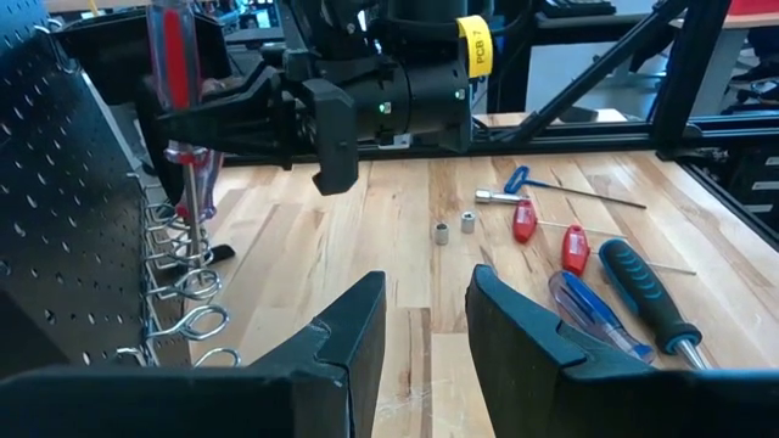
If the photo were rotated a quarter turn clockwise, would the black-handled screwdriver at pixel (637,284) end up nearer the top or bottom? Bottom
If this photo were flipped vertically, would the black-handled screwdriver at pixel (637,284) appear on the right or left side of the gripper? Right
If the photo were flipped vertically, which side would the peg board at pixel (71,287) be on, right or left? Left
